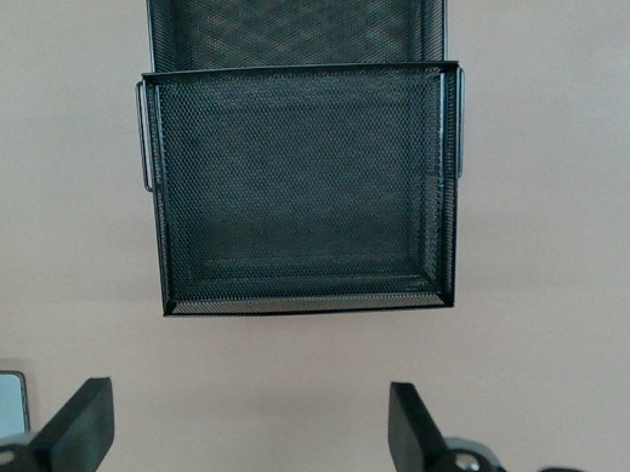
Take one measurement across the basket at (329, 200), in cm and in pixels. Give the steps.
True span ≈ 26.2 cm
Opposite edges: (141, 129), (460, 115)
Span in pixels = sqrt((460 - 141)^2 + (129 - 115)^2) = 319 px
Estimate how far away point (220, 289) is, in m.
0.44
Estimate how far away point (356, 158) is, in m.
0.52
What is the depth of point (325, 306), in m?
0.41
